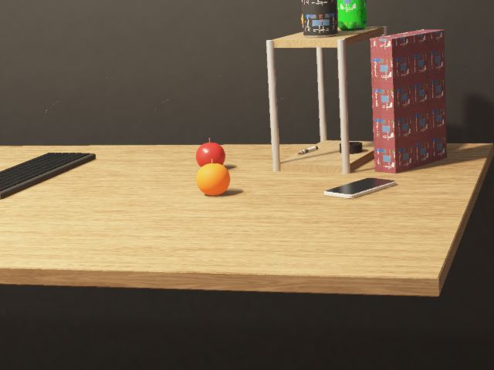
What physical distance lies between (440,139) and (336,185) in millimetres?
324

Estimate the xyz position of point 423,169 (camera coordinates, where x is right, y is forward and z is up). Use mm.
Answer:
(375, 2545, 34)

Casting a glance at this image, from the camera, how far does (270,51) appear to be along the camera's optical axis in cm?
255.3

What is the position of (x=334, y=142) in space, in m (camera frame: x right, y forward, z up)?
(0.206, 2.820, 0.099)

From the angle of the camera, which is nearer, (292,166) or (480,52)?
(292,166)

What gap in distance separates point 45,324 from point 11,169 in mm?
867

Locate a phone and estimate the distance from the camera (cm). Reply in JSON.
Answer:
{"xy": [360, 188], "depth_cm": 235.6}

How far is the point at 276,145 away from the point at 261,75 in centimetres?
56.7

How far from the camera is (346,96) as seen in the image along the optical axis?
8.225 ft

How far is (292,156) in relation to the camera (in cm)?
267.8

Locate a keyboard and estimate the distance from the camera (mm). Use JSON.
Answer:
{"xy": [39, 170], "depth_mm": 2680}

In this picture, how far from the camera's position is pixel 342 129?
252.1cm

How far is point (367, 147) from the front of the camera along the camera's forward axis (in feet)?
8.982

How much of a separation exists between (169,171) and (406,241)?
2.729 feet

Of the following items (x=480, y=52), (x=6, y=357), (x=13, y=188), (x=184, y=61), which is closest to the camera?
(x=13, y=188)

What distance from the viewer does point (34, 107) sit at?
332.0 cm

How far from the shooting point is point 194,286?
187.6 cm

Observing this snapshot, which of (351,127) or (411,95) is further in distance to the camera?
(351,127)

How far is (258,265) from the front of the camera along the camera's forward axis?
74.21 inches
